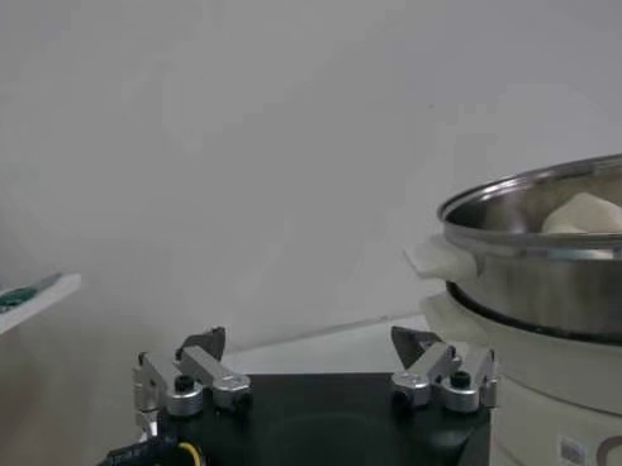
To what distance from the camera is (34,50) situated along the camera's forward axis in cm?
63.7

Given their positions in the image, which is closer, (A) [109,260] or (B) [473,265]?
(B) [473,265]

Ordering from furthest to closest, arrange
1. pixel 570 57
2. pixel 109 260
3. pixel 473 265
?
pixel 109 260
pixel 570 57
pixel 473 265

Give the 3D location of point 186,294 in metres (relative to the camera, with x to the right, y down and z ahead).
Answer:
(-0.216, 0.106, 0.709)

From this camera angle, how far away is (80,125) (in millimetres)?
659

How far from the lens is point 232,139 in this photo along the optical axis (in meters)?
0.659

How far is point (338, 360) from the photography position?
61.0 cm

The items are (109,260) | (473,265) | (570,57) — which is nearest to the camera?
(473,265)

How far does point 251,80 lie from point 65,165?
0.343 meters

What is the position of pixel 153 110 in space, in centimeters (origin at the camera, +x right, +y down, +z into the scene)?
(-25.2, -19.5, 65.2)

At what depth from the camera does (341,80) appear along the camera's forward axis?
0.638 meters

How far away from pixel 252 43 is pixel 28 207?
469 millimetres

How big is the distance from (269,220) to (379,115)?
0.239 m

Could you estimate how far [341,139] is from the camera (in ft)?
2.150

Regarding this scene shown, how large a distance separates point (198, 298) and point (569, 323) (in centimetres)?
56.8

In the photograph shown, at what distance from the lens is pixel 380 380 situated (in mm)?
174

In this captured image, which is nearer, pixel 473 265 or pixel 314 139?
pixel 473 265

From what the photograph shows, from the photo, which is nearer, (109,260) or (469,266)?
(469,266)

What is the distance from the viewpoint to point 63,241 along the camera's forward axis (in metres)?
0.695

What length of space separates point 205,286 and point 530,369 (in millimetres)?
521

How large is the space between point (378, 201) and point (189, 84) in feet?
1.151

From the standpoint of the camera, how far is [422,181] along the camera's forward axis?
0.666m

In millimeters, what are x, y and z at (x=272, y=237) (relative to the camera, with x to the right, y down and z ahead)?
(-64, 7, 688)
